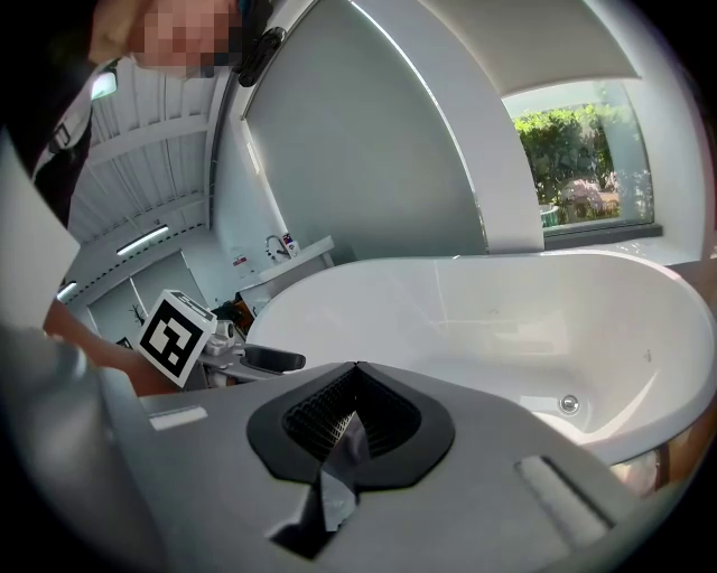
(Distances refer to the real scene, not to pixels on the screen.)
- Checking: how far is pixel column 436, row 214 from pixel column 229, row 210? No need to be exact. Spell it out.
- Two hundred eighty-five centimetres.
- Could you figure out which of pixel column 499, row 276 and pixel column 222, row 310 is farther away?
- Pixel column 222, row 310.
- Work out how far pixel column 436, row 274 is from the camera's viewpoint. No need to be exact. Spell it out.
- Sixty-four centimetres.
